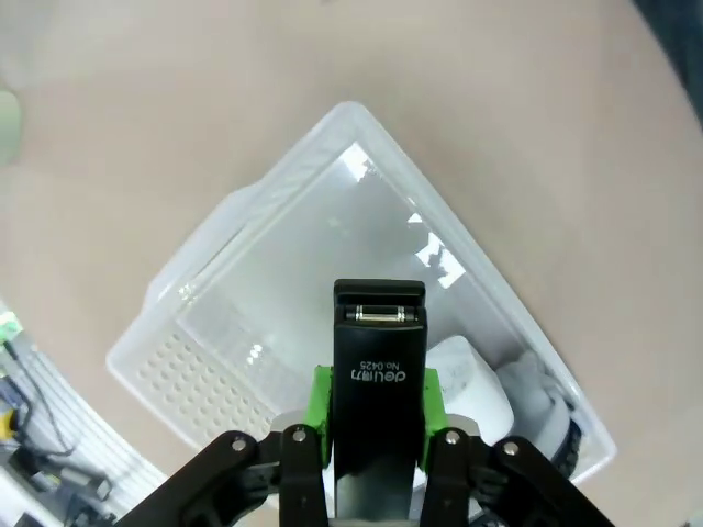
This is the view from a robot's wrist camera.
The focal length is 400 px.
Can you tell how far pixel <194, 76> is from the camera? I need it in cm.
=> 23.1 cm
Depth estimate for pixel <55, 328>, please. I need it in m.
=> 0.330 m
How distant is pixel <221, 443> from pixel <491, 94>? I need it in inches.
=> 8.7 in
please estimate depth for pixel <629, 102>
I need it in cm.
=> 19.1 cm
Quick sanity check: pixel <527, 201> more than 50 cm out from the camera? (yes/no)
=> No
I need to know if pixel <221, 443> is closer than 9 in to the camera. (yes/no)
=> Yes
